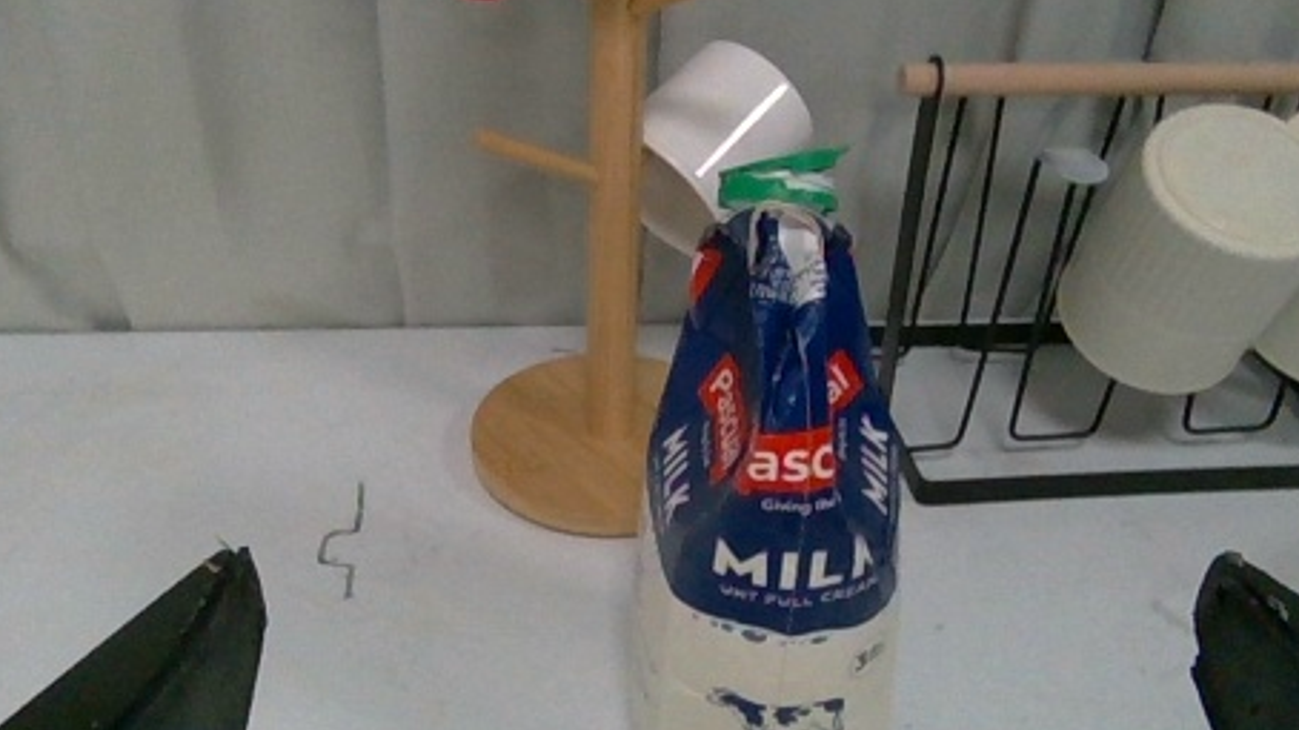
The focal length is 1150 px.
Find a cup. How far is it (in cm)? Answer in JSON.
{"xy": [1223, 216], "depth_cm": 40.9}
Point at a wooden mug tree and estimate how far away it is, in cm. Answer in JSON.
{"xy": [562, 430], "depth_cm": 51.9}
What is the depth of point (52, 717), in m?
0.076
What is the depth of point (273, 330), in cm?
61.0
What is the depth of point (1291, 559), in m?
0.476
